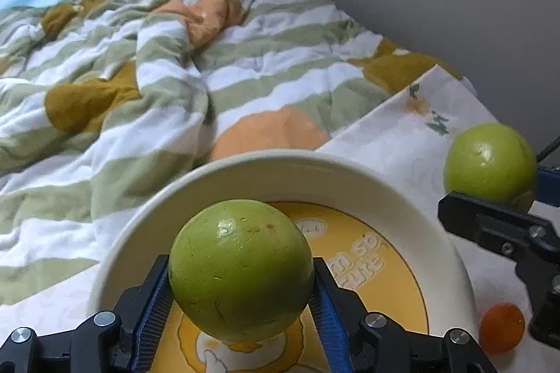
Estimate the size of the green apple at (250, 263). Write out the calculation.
True span ≈ 4.7 cm
Endpoints: (187, 316), (296, 225)
Span in the image = √((296 - 187)² + (316 - 225)²) = 142 px
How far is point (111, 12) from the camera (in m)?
0.624
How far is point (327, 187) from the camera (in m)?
0.169
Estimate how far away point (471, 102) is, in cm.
25.5
